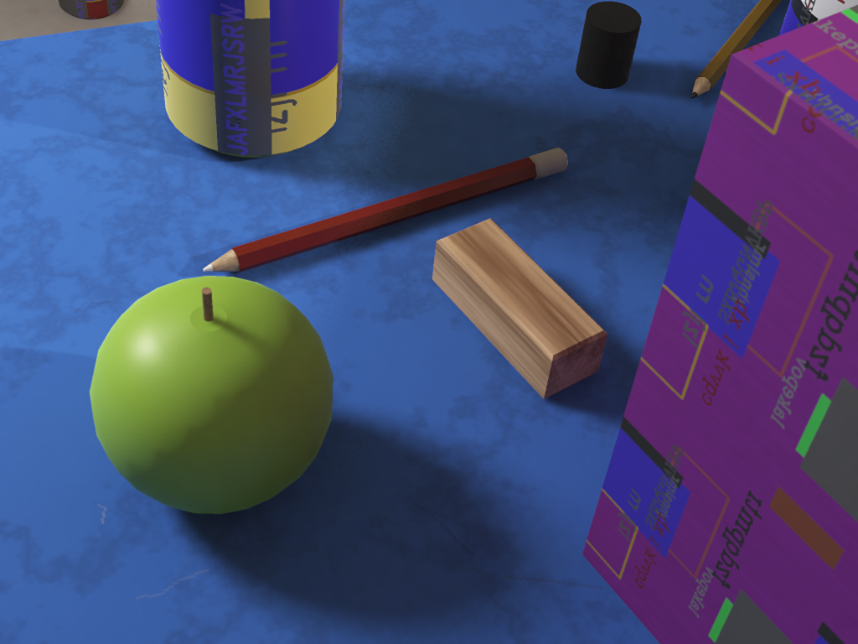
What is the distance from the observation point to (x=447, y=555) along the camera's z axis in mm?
357

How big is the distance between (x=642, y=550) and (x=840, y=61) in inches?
5.73

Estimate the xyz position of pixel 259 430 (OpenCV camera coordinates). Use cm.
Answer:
(-4.3, 2.8, 32.4)

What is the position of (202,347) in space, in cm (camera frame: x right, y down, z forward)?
(-5.8, 0.7, 32.3)

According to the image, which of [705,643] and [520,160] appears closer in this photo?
[705,643]

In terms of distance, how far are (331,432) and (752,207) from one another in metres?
0.174

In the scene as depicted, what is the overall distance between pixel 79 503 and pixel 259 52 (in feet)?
0.534

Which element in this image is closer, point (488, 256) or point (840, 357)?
point (840, 357)

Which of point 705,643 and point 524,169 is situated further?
point 524,169

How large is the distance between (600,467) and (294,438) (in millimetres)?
101

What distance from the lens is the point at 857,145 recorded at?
8.66 inches

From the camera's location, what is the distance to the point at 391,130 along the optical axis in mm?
485

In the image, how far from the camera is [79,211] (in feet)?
1.447

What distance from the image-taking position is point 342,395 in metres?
0.394

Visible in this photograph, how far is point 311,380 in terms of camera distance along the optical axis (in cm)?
33.6

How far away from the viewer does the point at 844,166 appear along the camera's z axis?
22.4 cm

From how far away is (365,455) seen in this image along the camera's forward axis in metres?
0.379
